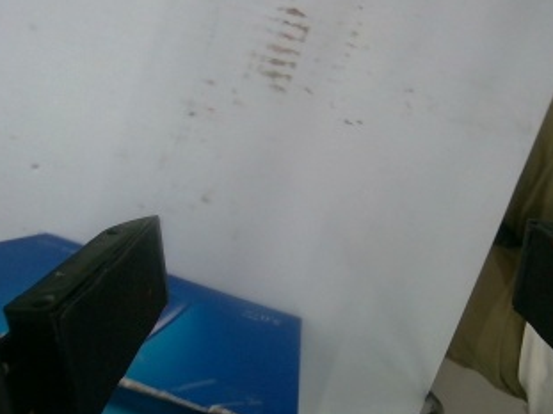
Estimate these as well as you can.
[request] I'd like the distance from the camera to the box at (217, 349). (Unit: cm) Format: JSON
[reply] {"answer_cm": 24.8}
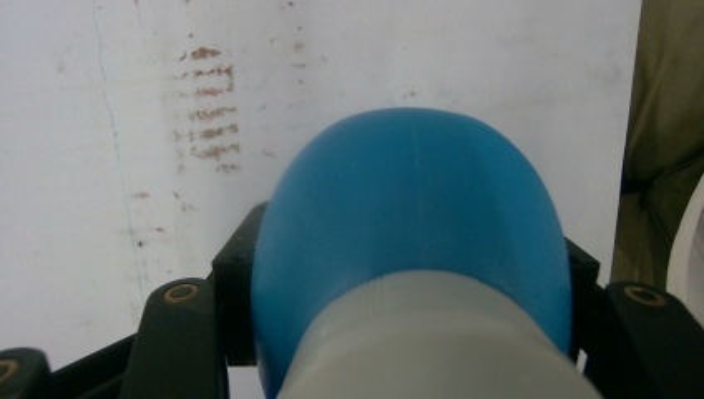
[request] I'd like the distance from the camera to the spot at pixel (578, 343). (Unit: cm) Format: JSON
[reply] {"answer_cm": 8.0}
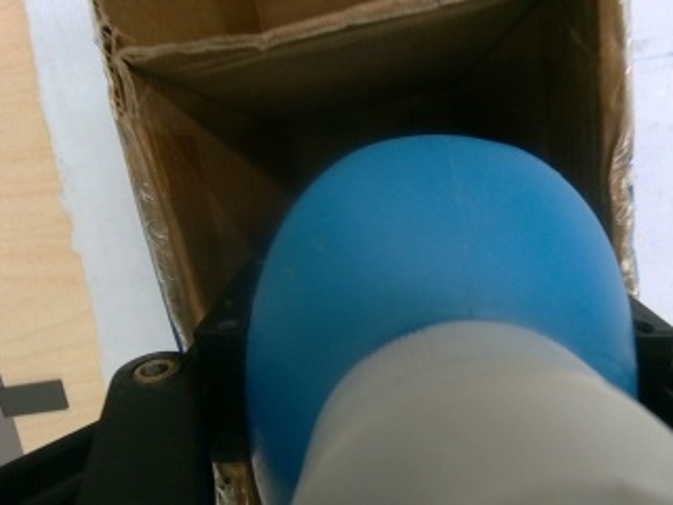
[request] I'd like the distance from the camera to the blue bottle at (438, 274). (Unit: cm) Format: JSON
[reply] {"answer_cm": 7.6}
